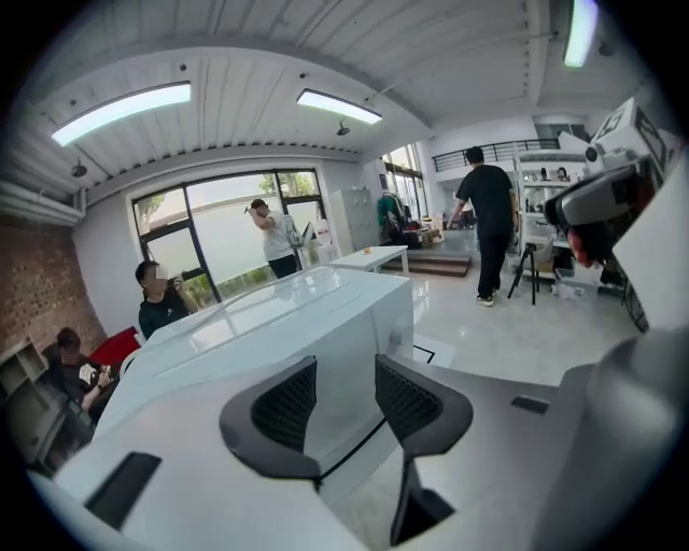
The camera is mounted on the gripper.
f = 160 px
Give me the depth of the spot at pixel (412, 165). approx. 5.37 m
How far is the spot at pixel (204, 189) from me, looking through this camera? approx. 2.06 m
Please report the distance between the lens and the spot at pixel (276, 184). approx. 2.86 m
If you stretched a string from the spot at pixel (276, 184) straight to the spot at pixel (255, 254), how long would it be? approx. 1.46 m
Camera distance of the spot at pixel (460, 256)? approx. 2.85 m
Out of the spot at pixel (336, 245) and the spot at pixel (255, 254), which one is the farther away? the spot at pixel (336, 245)
